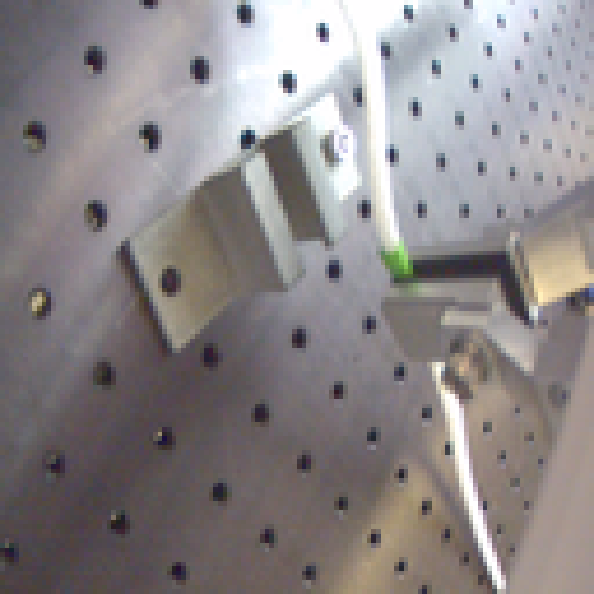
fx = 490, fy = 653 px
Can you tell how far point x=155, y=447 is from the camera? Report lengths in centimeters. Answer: 14.2
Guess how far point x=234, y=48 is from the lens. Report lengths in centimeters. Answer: 15.4
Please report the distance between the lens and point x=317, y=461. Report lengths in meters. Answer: 0.179
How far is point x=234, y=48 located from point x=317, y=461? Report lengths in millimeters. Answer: 115
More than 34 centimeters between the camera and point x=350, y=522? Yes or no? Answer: no
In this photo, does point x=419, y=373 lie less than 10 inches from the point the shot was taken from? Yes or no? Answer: yes
